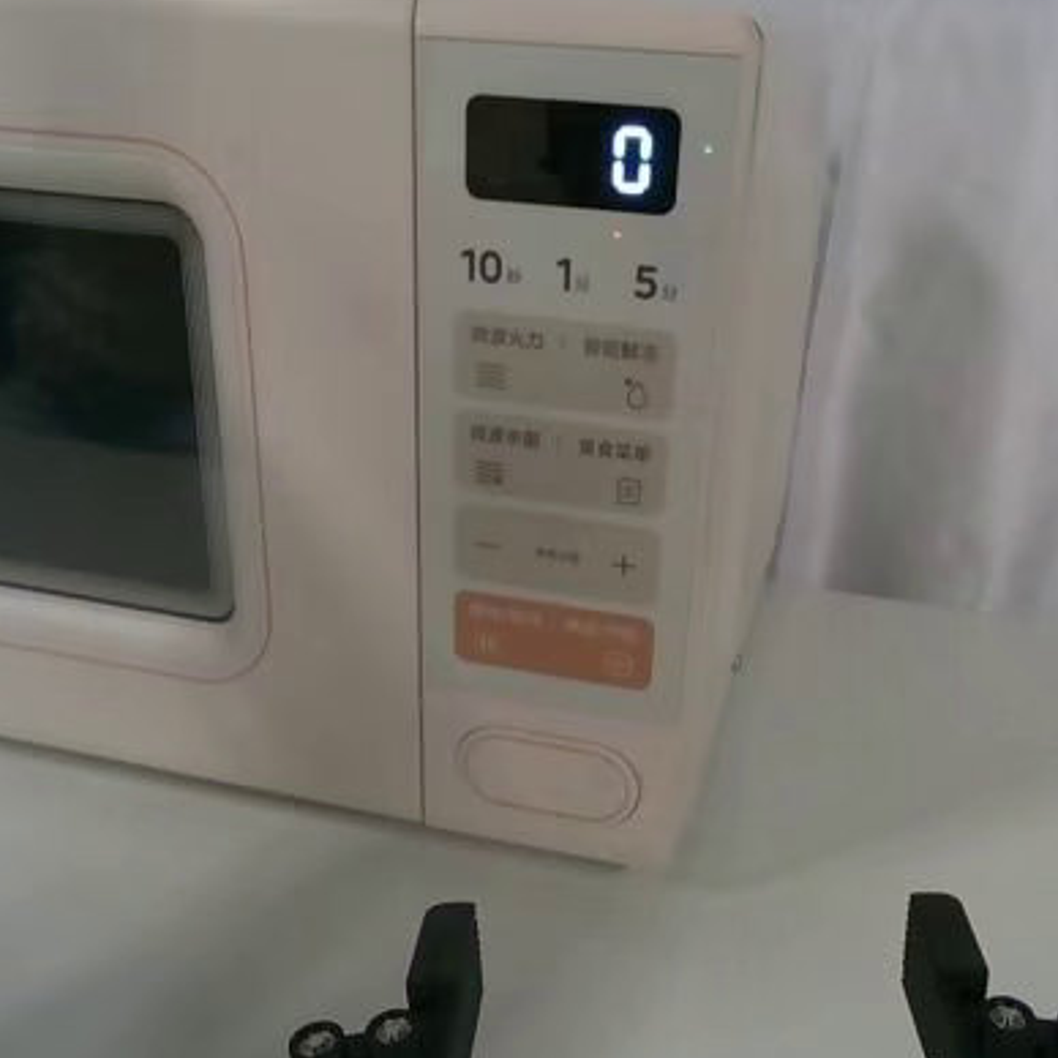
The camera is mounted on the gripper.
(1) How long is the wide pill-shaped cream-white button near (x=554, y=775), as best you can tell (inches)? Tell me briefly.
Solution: In real life, the wide pill-shaped cream-white button near (x=554, y=775) is about 2.2 inches long.
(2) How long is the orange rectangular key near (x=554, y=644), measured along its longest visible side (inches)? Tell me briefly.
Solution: From one end to the other, the orange rectangular key near (x=554, y=644) is roughly 2.3 inches.
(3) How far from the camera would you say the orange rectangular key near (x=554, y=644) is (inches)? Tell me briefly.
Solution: The estimated depth of the orange rectangular key near (x=554, y=644) from the camera is 12.1 inches.
